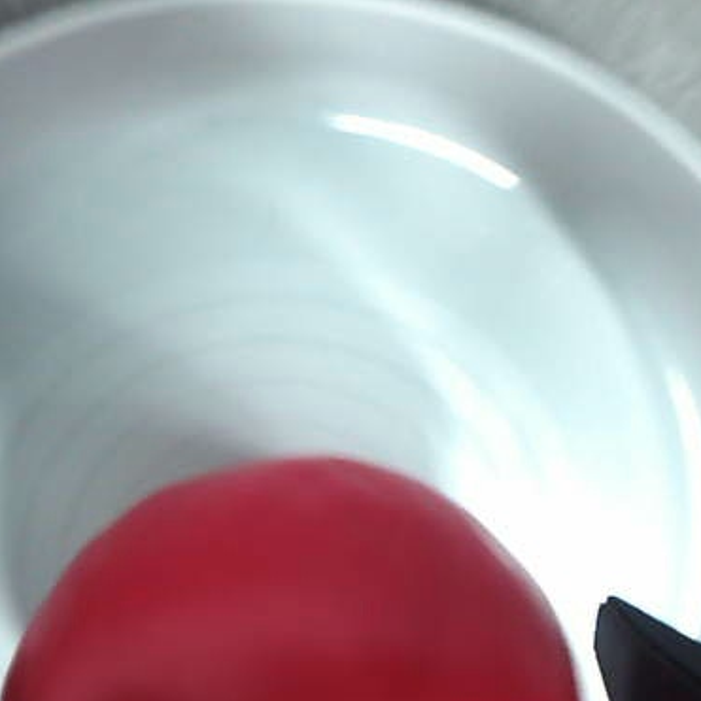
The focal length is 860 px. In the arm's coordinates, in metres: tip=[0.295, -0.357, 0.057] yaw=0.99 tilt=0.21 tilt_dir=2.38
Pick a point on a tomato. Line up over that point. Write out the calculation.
Tomato: at (288, 675)
Going straight down, the gripper lands at: (289, 626)
Error right in the picture ~ -0.001 m
Error up in the picture ~ 0.007 m (as if seen from straight overhead; perspective puts the point's pixel below the landing spot)
Picture right, in the arm's axes = (cos(yaw), sin(yaw)) = (cos(0.99), sin(0.99)) = (0.549, 0.836)
Picture up, in the arm's axes = (-sin(yaw), cos(yaw)) = (-0.836, 0.549)
Move = error right * picture right + error up * picture up = -0.001 * (0.549, 0.836) + 0.007 * (-0.836, 0.549) = (-0.006, 0.003) m
Target = tip + move = (0.295, -0.357) + (-0.006, 0.003) = (0.289, -0.354) m
Distance to move = sqrt((-0.006)**2 + 0.003**2) = 0.007 m
Already lined up (within 0.02 m)? 0.007 < 0.02, so yes
